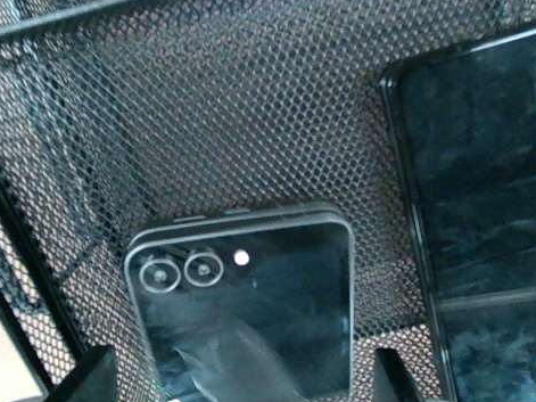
Comparing distances from the fingertips to the long black slab and to the squarish black flip phone, the shorter one belongs to the squarish black flip phone.
